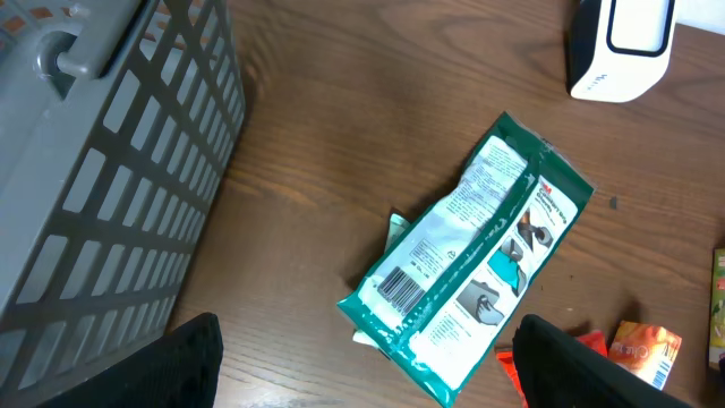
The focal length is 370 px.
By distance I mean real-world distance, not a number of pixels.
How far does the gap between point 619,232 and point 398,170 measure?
26.9cm

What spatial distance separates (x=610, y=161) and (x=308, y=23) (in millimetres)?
398

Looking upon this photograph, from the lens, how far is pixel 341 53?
1.408 ft

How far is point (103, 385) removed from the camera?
0.061 m

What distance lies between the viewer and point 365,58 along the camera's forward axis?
0.432 meters

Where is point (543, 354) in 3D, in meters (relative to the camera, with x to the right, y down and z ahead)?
(0.039, 0.033, 0.080)

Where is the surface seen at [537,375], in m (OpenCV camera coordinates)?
(0.039, 0.039, 0.083)

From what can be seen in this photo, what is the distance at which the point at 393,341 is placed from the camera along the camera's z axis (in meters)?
0.333

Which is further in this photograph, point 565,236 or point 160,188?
point 565,236

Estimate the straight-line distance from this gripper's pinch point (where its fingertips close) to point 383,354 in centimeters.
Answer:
29.8

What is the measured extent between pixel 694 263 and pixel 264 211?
0.498m

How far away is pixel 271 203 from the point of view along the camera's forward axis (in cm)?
38.6

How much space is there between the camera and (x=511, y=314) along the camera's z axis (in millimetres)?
360

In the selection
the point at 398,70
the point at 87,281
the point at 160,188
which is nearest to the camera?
the point at 87,281

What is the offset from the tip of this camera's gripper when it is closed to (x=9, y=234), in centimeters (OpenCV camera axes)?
(-11.2, -2.4, 2.0)

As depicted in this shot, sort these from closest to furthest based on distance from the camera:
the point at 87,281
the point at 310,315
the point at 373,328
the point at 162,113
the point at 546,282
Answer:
the point at 87,281 → the point at 162,113 → the point at 373,328 → the point at 310,315 → the point at 546,282

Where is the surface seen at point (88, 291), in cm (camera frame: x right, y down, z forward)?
(-13.0, 4.1, 17.1)

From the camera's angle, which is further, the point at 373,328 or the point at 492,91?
the point at 492,91

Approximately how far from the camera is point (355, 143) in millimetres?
410

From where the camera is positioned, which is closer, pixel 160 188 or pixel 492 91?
pixel 160 188

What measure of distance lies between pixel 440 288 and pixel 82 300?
10.57 inches

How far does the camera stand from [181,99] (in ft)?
0.712

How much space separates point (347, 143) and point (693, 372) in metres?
0.458

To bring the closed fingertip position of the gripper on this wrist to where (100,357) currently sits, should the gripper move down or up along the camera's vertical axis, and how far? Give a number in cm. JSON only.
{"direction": "down", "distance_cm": 5.2}

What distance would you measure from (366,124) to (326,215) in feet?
0.373

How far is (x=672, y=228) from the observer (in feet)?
1.422

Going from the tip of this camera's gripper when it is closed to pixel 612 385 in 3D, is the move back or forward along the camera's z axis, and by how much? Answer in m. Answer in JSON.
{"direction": "back", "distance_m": 0.036}
